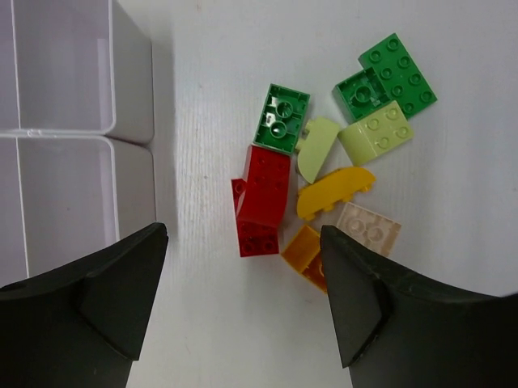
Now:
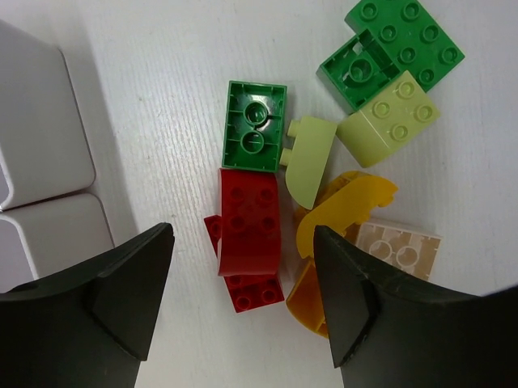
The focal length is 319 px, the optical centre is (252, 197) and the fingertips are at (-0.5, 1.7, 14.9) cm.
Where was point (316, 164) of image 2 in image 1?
[320, 153]
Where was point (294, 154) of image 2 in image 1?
[306, 143]
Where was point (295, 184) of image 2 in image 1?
[303, 164]
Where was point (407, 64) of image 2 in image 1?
[396, 96]
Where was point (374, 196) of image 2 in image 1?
[357, 182]
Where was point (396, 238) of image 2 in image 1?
[370, 218]
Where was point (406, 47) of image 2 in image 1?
[397, 85]
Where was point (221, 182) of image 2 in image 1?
[250, 154]
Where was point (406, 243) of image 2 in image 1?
[377, 224]
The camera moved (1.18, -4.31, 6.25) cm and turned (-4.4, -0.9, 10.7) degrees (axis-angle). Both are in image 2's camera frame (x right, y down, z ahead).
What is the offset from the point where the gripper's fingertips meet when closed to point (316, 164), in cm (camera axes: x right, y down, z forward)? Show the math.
Match in image 1: (320, 153)
Lens distortion: small
Without the rotation = (320, 153) rotated by (4.4, 0.9, -10.7) degrees = (314, 115)
Shift in y = 115 - 164 = -49 px
Pixels from centre = 115 - 197 = -82 px
Depth = (focal length * move down - pixels from centre * move ahead) / shift = (319 * (-4.31) - (-82) * 6.25) / (-49) = (-1374.89 - (-512.5)) / (-49) = -862.39 / (-49) = 17.6 cm
Right of the camera = (x - centre x) * depth / focal length = (316 - 252) * 17.6 / 319 = 3.5 cm
Down from the camera = (y - centre y) * depth / focal length = (164 - 197) * 17.6 / 319 = -1.8 cm
From the fingertips = (right, down, depth) - fingertips = (3.5, -1.8, 17.6) - (-0.5, 1.7, 14.9) = (4.0, -3.5, 2.7) cm
Between the fingers? no
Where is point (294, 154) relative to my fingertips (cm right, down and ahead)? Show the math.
Match in image 1: (306, 143)
Lens distortion: small
Without the rotation = (306, 143) rotated by (4.4, 0.9, -10.7) degrees = (299, 108)
Shift in y = 108 - 154 = -46 px
Pixels from centre = 108 - 197 = -89 px
Depth = (focal length * move down - pixels from centre * move ahead) / shift = (319 * (-4.31) - (-89) * 6.25) / (-46) = (-1374.89 - (-556.25)) / (-46) = -818.64 / (-46) = 17.8 cm
Right of the camera = (x - centre x) * depth / focal length = (294 - 252) * 17.8 / 319 = 2.3 cm
Down from the camera = (y - centre y) * depth / focal length = (154 - 197) * 17.8 / 319 = -2.4 cm
From the fingertips = (right, down, depth) - fingertips = (2.3, -2.4, 17.8) - (-0.5, 1.7, 14.9) = (2.8, -4.1, 2.9) cm
Between the fingers? no
